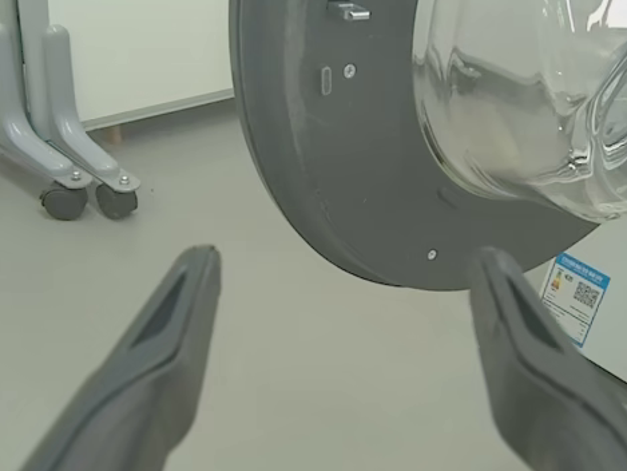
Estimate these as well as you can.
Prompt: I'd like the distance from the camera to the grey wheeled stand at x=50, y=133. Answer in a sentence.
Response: The grey wheeled stand at x=50, y=133 appears at a camera distance of 1059 millimetres.

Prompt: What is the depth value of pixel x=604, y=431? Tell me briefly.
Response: Looking through the camera, pixel x=604, y=431 is about 72 millimetres away.

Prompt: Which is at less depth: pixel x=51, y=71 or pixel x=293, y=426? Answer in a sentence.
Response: Of pixel x=51, y=71 and pixel x=293, y=426, the shallower in depth is pixel x=293, y=426.

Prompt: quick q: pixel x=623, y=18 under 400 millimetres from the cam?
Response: Yes.

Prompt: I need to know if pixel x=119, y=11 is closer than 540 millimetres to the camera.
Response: No.

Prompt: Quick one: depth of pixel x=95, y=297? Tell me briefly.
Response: The camera's distance to pixel x=95, y=297 comes out to 835 millimetres.

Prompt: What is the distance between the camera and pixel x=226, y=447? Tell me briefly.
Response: Pixel x=226, y=447 lies at roughly 664 millimetres from the camera.

